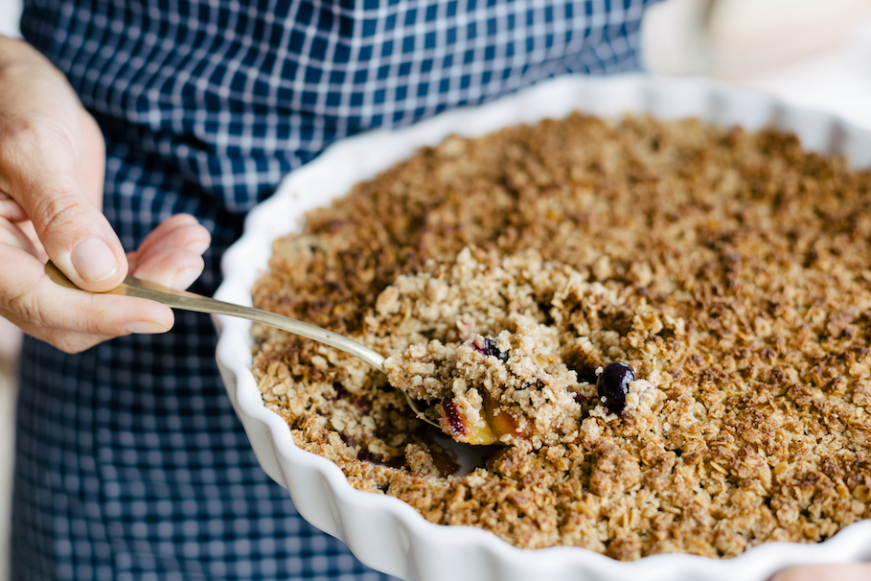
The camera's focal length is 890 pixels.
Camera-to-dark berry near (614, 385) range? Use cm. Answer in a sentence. The range from the camera to the dark berry near (614, 385) is 27.2 cm.
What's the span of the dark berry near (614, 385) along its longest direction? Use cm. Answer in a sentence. In real life, the dark berry near (614, 385) is about 1.5 cm long.
